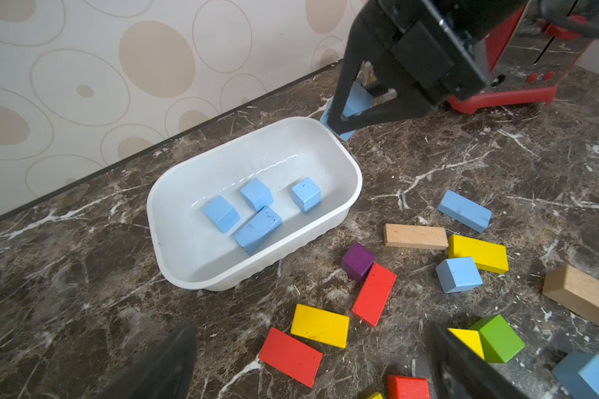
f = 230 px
<question>The red block seen at <290, 356> sits on which side of the fingers, left or right?</question>
<answer>left</answer>
<question>If the end effector travels 0.05 m straight along where it's pointed, does it stop short of the yellow block seen at <320, 325>? Reply YES or NO.</question>
<answer>YES</answer>
<question>tcp to the red block seen at <290, 356> along the approach axis, how far
Roughly is fine.</question>
<answer>0.08 m</answer>
